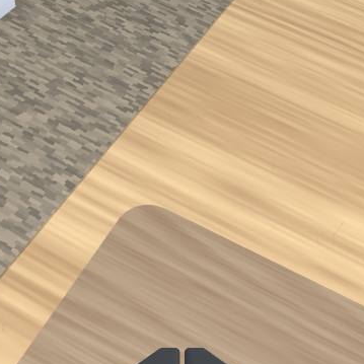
Quick one: depth of point (355, 158)? Roughly is fine. Reply in plain English.
Point (355, 158) lies at roughly 13 inches from the camera.
Straight-line distance, point (61, 227) to point (355, 158)? Roughly is fine. Reply in plain English.
The 3D distance between point (61, 227) and point (355, 158) comes to 7 inches.
Checking: how far is point (117, 74) from my camera right now? Roughly is fine. Reply in plain English.
The range from the camera to point (117, 74) is 58 inches.
Is point (132, 162) in front of point (128, 85), as seen from the camera?
Yes
How far from the camera would you say point (61, 227) is? Roughly is fine. Reply in plain English.
The distance from the camera to point (61, 227) is 11 inches.
the camera and point (98, 184) less than 24 inches apart?
Yes
Guess how far point (59, 222) is from the lens. Roughly is fine. Reply in plain English.
Point (59, 222) appears at a camera distance of 11 inches.
